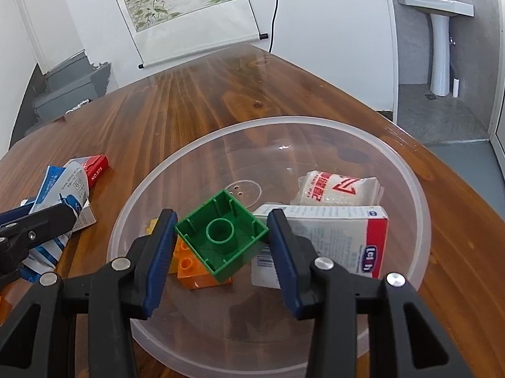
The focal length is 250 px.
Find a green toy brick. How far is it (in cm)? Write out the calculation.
Pixel: (224, 220)
Opposite edges: (201, 205), (248, 261)
Size in the image = sqrt((248 - 201)^2 + (261 - 205)^2) = 73 px
Physical size ≈ 3.3 cm
Distance from the camera = focal length * physical size / size in the image = 250 * 3.3 / 73 = 11.3 cm
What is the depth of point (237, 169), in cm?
24.8
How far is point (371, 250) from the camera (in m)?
0.11
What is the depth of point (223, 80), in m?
0.50
